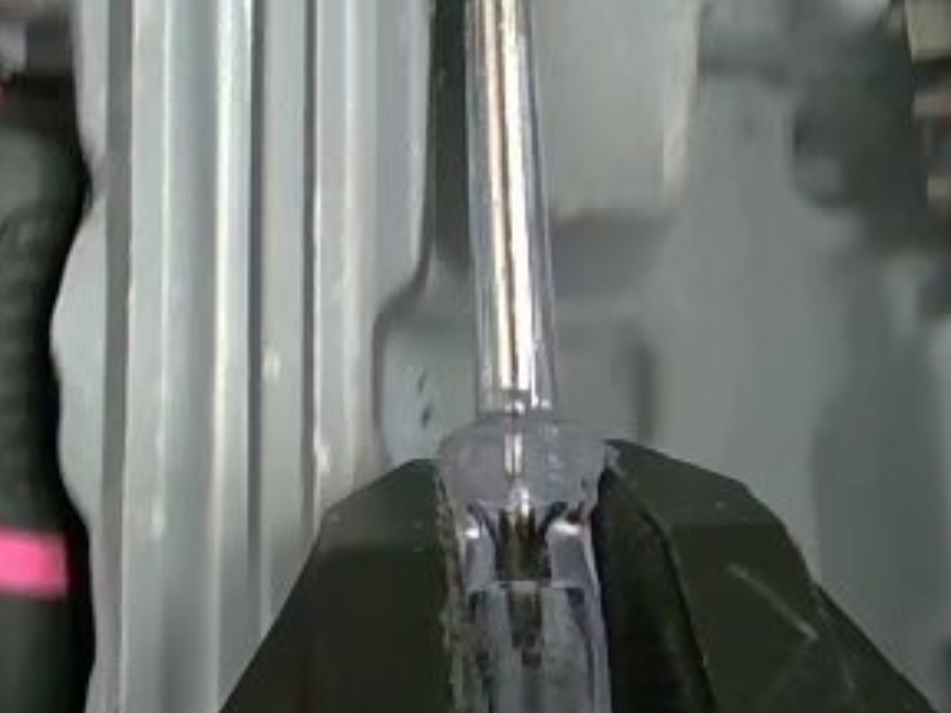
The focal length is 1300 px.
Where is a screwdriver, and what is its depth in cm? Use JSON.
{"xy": [520, 473], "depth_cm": 9.5}
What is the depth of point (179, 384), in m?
0.097
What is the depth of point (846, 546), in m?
0.114
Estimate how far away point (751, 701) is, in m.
0.066
